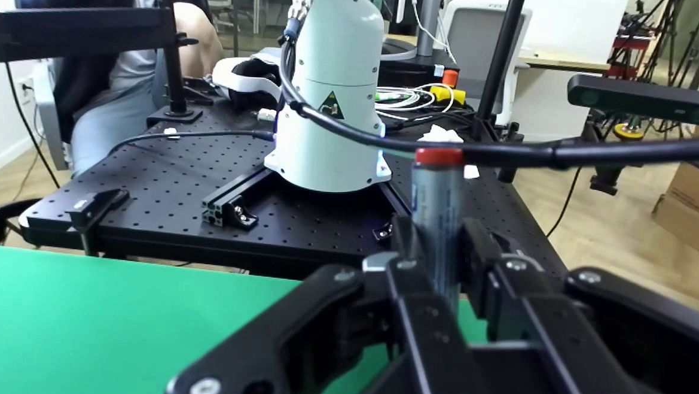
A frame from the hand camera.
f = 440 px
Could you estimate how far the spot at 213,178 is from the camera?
Around 64.6 cm.
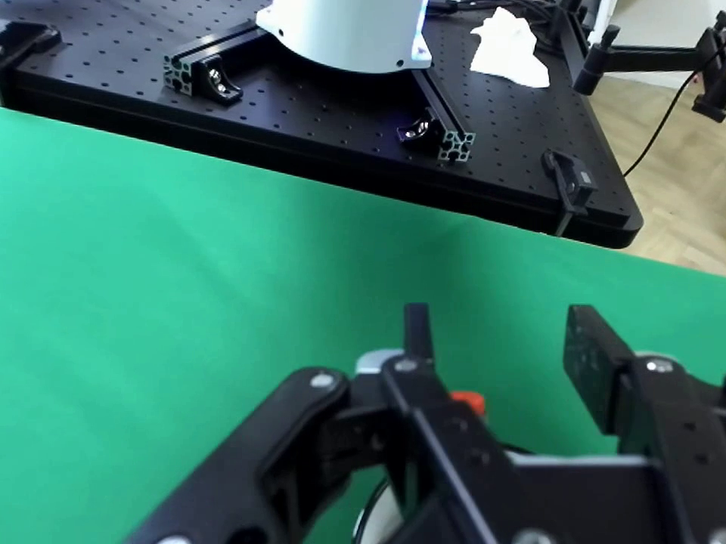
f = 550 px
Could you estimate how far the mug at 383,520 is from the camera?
Around 17.1 cm.
